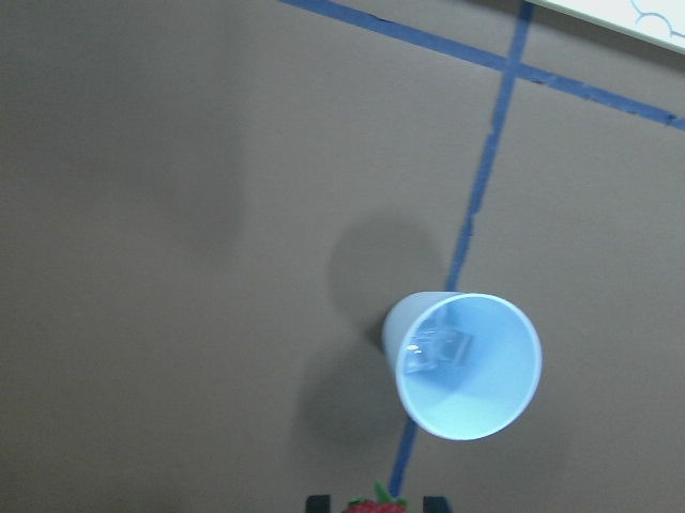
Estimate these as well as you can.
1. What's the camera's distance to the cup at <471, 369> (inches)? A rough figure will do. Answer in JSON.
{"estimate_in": 12}
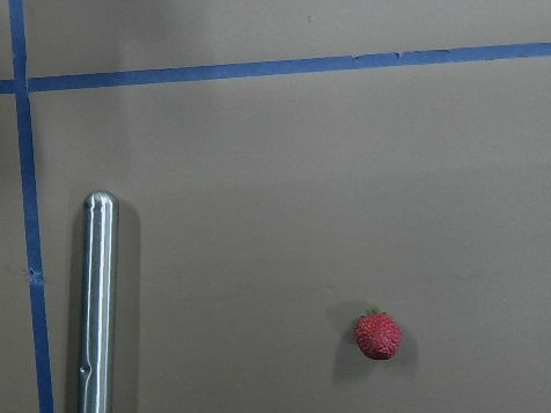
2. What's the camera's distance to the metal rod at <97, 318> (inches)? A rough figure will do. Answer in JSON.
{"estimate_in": 14}
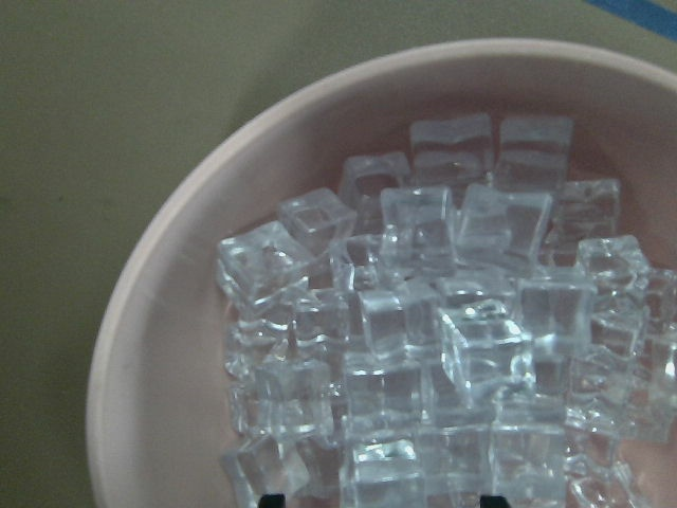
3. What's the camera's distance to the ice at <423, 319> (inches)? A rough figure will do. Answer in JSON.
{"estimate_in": 6}
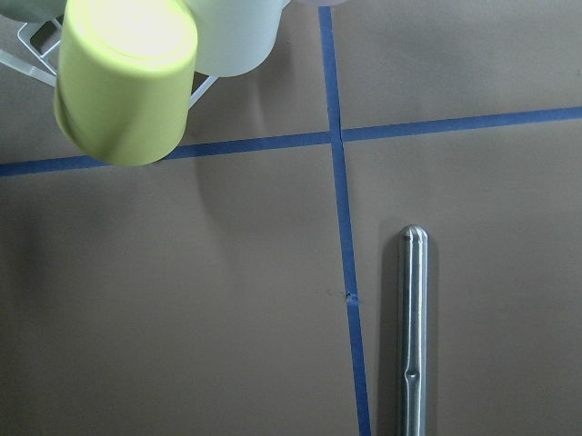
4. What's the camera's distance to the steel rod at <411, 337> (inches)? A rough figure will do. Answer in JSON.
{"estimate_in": 13}
